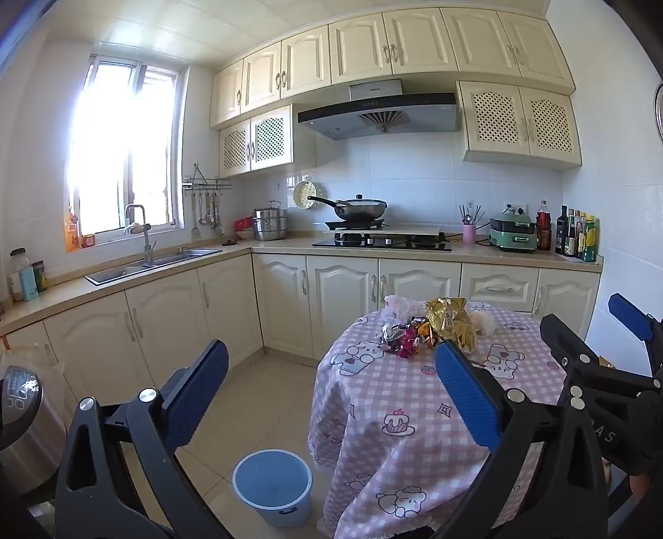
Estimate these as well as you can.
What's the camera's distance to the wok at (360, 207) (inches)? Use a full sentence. In this image, the depth of the wok at (360, 207) is roughly 57.4 inches.
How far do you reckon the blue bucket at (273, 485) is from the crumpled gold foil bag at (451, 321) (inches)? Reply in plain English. Straight-line distance, the blue bucket at (273, 485) to the crumpled gold foil bag at (451, 321): 34.0 inches.
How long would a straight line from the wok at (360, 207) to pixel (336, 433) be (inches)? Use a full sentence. From the wok at (360, 207) to pixel (336, 433) it is 48.1 inches.
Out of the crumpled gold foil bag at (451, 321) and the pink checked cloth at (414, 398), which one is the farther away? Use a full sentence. As for the crumpled gold foil bag at (451, 321) and the pink checked cloth at (414, 398), the farther away is the crumpled gold foil bag.
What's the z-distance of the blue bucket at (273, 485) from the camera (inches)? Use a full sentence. The distance from the camera to the blue bucket at (273, 485) is 26.9 inches.
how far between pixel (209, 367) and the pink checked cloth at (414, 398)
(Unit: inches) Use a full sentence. The distance separating pixel (209, 367) and the pink checked cloth at (414, 398) is roughly 14.3 inches.
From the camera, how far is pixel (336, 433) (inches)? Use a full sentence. Relative to the camera, pixel (336, 433) sits at a depth of 19.3 inches.
